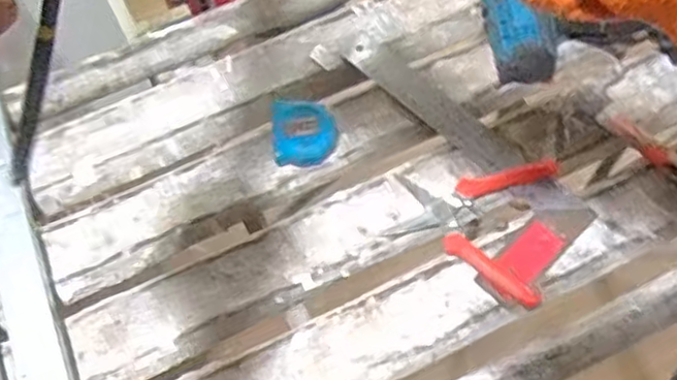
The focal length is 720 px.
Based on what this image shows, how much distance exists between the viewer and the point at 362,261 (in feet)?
2.172

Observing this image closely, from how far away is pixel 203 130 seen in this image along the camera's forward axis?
726 mm

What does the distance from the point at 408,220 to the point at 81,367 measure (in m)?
0.320

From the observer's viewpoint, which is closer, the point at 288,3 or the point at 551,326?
the point at 288,3

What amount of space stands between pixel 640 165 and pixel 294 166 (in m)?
0.327

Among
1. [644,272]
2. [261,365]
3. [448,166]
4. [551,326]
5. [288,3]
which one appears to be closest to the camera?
[261,365]

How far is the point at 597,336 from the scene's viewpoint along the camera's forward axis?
2.015 feet

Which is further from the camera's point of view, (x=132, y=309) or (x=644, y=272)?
(x=644, y=272)

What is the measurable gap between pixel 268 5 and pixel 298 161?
203 mm

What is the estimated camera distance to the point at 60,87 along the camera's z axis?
0.745 metres

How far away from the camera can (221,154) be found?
0.712 metres

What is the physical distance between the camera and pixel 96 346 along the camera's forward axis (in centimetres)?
63.8

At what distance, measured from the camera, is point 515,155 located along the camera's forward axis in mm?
691

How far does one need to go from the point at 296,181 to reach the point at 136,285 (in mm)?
179

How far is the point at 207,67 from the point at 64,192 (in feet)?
0.634

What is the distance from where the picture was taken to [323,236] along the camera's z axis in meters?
0.665

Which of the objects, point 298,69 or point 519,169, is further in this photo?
point 298,69

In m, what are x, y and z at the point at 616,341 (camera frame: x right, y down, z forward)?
(0.235, 0.128, 0.607)

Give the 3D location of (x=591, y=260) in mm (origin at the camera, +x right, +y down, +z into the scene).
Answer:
(230, 64, 651)

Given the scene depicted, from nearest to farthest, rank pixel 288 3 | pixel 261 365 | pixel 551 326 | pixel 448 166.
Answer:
pixel 261 365 < pixel 448 166 < pixel 288 3 < pixel 551 326

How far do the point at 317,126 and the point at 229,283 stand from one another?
16.8cm

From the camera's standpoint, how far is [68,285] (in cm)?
66.0

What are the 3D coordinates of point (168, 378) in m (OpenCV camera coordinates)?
(-0.151, 0.168, 0.639)
